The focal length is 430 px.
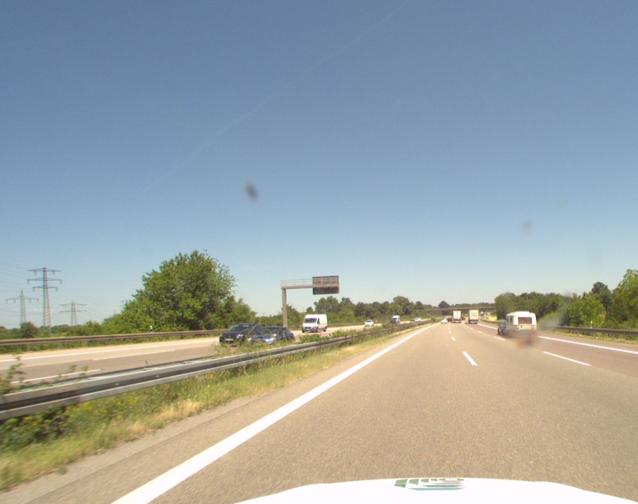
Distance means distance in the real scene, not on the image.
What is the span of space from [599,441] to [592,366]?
9.05m

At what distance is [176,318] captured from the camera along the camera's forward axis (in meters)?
50.3

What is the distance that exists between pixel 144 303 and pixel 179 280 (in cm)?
396

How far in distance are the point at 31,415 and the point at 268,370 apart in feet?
20.8

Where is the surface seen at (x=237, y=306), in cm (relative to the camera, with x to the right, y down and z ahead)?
(-1047, 763, 6241)

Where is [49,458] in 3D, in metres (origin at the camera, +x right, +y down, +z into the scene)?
(-2.94, 2.33, 5.40)

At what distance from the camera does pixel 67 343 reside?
3410 centimetres

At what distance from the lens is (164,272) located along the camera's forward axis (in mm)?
50094

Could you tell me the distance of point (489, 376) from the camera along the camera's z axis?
33.6 ft

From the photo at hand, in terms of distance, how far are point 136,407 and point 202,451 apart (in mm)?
2766

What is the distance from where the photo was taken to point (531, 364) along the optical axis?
41.6ft

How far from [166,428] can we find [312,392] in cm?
295

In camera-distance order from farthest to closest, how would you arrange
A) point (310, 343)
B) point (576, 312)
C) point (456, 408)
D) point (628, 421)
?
1. point (576, 312)
2. point (310, 343)
3. point (456, 408)
4. point (628, 421)

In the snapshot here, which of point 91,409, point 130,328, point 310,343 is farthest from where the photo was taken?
point 130,328

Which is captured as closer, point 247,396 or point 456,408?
point 456,408

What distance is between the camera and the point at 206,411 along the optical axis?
8073mm

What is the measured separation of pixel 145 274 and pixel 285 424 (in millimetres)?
46677

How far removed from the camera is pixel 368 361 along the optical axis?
16.0 meters

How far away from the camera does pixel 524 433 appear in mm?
4925

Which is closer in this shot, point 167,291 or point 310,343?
point 310,343

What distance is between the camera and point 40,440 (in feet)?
20.1

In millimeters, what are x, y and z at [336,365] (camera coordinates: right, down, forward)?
(636, 3873, 14741)
